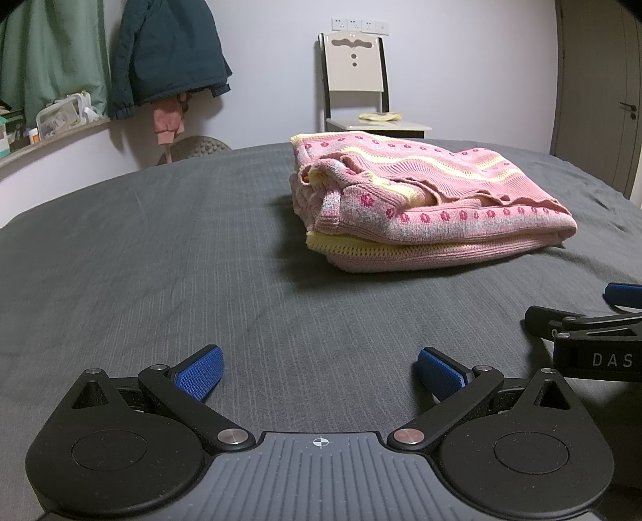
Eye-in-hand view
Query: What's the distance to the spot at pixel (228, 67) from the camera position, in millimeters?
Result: 1162 millimeters
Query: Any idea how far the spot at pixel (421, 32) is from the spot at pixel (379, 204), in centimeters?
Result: 188.6 centimeters
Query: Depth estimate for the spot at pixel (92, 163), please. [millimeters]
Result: 865 millimeters
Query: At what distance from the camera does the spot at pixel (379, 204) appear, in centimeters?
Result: 21.4 centimeters
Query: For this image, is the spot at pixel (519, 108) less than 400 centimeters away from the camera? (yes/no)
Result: Yes
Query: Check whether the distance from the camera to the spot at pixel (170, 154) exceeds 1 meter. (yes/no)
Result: Yes
